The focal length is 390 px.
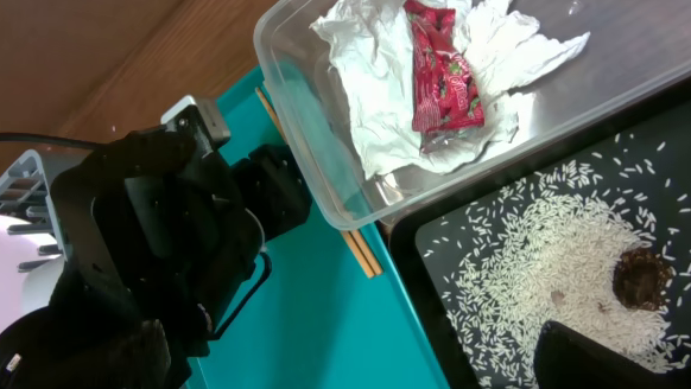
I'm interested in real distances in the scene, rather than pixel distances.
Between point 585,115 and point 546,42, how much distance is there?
0.068 metres

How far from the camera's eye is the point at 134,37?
1.686 feet

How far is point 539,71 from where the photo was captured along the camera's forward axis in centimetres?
29.2

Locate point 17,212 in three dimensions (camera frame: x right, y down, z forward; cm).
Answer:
(-45.1, 2.5, 52.8)

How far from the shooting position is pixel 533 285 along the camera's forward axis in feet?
0.989

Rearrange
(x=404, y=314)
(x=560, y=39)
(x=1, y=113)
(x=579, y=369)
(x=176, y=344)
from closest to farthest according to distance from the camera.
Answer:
(x=579, y=369) < (x=176, y=344) < (x=560, y=39) < (x=404, y=314) < (x=1, y=113)

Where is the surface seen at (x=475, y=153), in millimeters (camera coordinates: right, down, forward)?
(105, -33, 311)

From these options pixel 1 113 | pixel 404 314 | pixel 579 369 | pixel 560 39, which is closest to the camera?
pixel 579 369

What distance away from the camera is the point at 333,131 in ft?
1.223

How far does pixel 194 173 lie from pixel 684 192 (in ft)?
1.051

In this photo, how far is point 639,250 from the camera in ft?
0.886

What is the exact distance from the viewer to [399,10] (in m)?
0.323

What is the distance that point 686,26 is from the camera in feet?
0.864

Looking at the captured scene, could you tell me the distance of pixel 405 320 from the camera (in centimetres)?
34.7

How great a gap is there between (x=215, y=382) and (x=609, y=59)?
0.503 m

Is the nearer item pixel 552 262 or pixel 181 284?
pixel 181 284

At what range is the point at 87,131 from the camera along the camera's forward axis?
576 millimetres

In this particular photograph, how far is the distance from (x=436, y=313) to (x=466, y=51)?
22.0 centimetres

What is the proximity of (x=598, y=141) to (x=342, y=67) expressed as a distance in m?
0.222

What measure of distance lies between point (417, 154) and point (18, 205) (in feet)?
1.808

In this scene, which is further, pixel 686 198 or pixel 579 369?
pixel 686 198

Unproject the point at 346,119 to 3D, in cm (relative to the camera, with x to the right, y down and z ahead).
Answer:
(0.1, -7.3, 37.3)

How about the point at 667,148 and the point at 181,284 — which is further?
the point at 667,148
